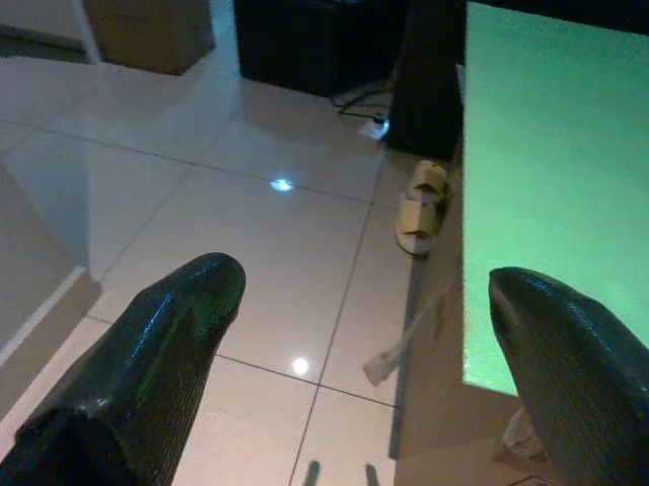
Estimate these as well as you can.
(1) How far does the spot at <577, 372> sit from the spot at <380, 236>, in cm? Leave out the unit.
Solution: 97.3
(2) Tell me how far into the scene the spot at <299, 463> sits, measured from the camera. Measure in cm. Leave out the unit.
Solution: 71.9
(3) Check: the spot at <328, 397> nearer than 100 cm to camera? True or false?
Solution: True
